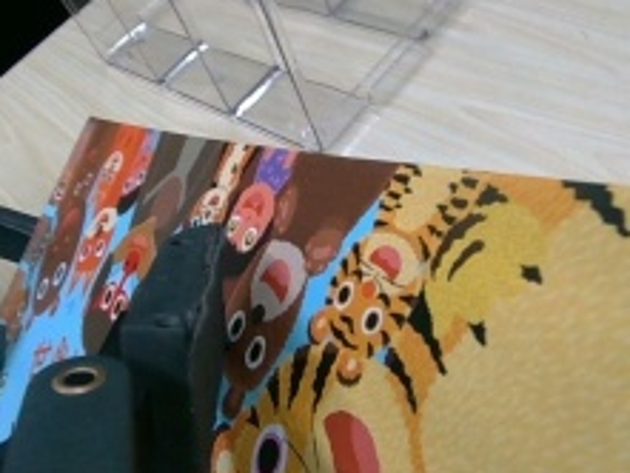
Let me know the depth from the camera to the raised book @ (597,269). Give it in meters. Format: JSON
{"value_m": 0.067}
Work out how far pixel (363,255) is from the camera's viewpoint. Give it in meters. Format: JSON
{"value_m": 0.094}
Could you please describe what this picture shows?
A dark gripper is at a colourful book or board illustrated with cartoon animals, with a clear plastic organizer behind it on a light wood-grain table.
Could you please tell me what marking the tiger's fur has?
The tiger's fur has black stripes.
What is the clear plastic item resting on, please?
On a light wood-grain table.
